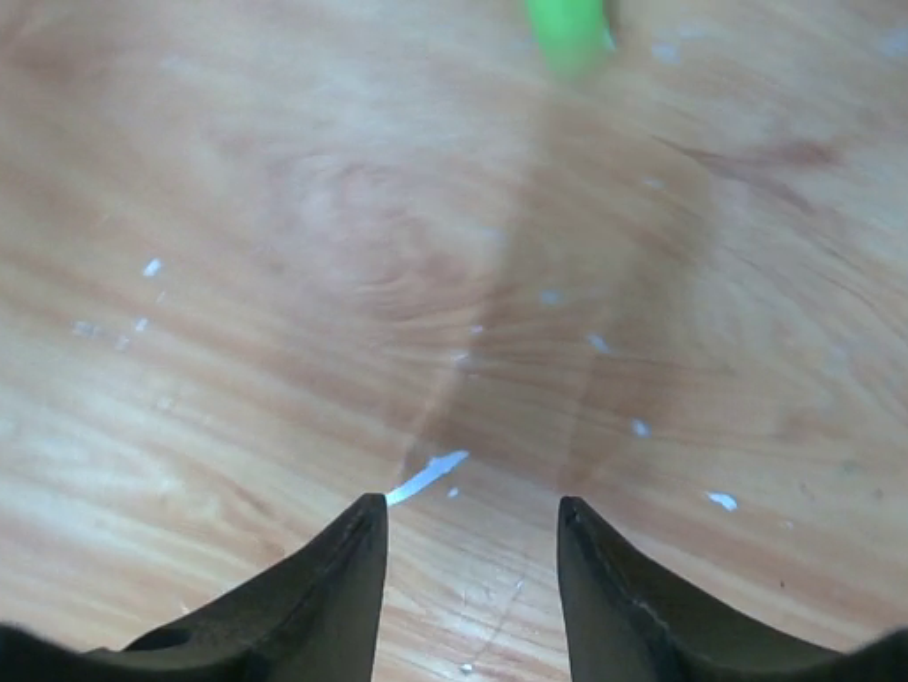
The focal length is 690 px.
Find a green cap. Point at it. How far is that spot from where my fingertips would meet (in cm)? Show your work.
Where the fingertips would meet: at (447, 510), depth ≈ 14.9 cm
Green cap: at (571, 27), depth ≈ 11.2 cm
Ahead = object depth - fingertip depth = 11.2 - 14.9 = -3.7 cm
Right of the fingertips ≈ 2.2 cm
Down from the fingertips ≈ -8.4 cm
Total distance = √(ahead² + right² + down²) = √((-3.7)² + 2.2² + (-8.4)²) = 9.4 cm
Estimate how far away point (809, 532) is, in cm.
15.3
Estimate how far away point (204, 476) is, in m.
0.171
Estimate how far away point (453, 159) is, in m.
0.125
